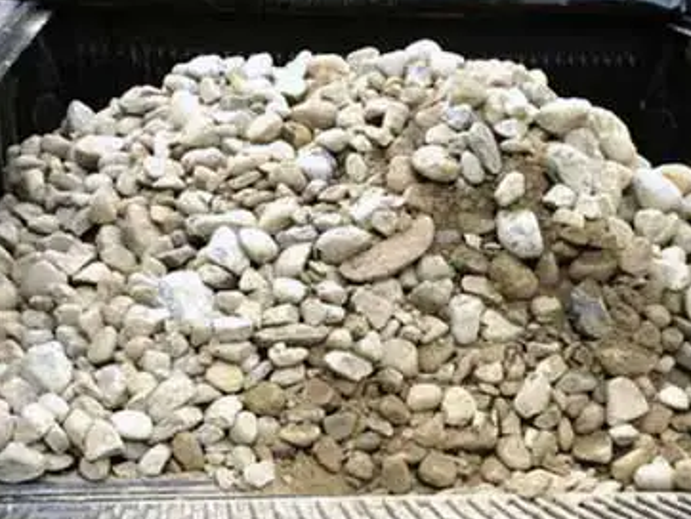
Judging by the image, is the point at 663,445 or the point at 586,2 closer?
the point at 663,445

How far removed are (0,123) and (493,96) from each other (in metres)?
1.24

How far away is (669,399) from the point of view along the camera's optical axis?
3.00 metres

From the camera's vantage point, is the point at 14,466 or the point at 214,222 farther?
the point at 214,222

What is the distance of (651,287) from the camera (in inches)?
123

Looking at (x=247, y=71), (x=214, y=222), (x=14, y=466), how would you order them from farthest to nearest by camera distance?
(x=247, y=71) → (x=214, y=222) → (x=14, y=466)

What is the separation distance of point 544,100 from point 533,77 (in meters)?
0.17

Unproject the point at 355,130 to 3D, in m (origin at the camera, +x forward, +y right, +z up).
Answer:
(3.42, 0.03, 0.32)

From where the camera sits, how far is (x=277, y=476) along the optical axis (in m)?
2.89

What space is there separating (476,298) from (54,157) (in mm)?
1270

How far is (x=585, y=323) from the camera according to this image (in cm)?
309

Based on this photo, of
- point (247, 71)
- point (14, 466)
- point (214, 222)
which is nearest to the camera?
point (14, 466)

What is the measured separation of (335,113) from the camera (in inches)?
139

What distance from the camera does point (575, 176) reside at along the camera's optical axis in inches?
126

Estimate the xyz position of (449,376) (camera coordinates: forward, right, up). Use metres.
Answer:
(3.03, 0.23, -0.26)

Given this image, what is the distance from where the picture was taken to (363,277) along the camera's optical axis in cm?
311

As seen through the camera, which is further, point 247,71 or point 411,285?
point 247,71

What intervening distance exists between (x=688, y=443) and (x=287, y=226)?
105 cm

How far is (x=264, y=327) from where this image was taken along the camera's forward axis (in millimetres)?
3047

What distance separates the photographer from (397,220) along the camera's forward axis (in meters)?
3.16

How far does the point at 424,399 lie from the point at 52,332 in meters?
0.83

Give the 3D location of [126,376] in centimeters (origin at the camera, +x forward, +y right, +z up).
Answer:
(296, -46, -25)

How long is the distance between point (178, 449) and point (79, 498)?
270 mm
